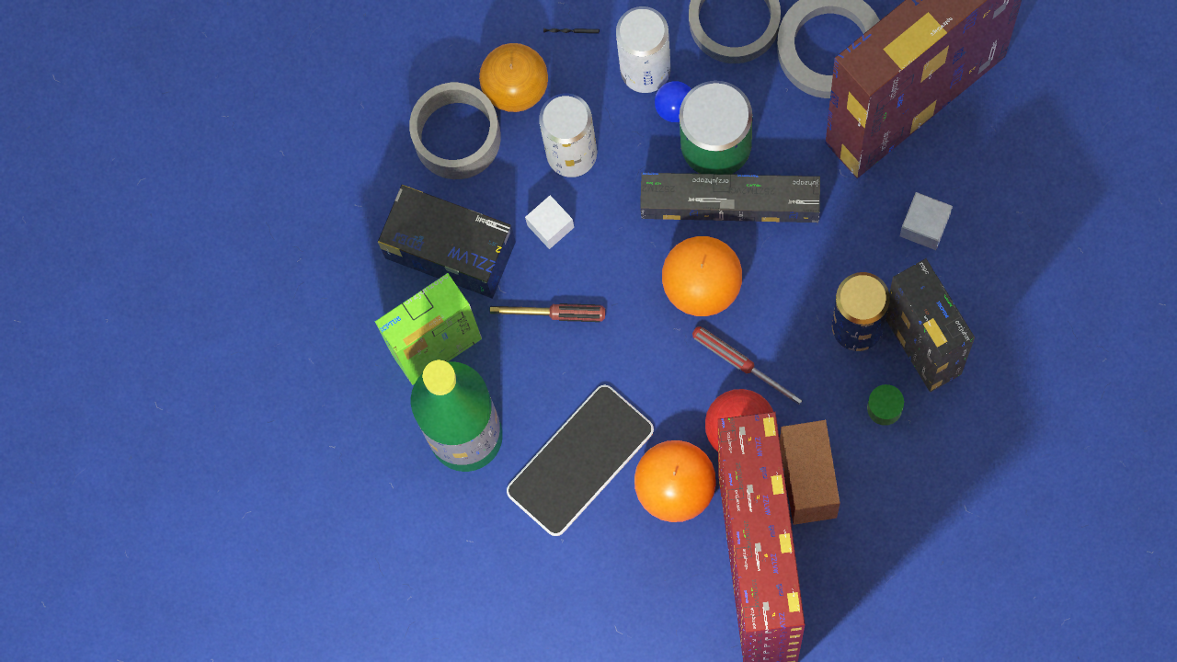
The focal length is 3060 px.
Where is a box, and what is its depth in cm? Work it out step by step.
Location: (447, 241)
Opposite edges: (387, 219), (506, 263)
Size in pixels = √((506 - 387)² + (263 - 219)²) = 127 px
Real size ≈ 12.9 cm
Depth = focal length · real size / size in pixels = 3060 · 12.9 / 127 = 310.8 cm
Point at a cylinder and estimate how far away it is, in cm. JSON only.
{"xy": [885, 405], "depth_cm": 309.1}
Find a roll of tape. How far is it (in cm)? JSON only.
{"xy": [794, 24], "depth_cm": 319.3}
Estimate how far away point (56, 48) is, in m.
3.249
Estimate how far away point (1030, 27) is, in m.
3.206
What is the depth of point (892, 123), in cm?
307.1
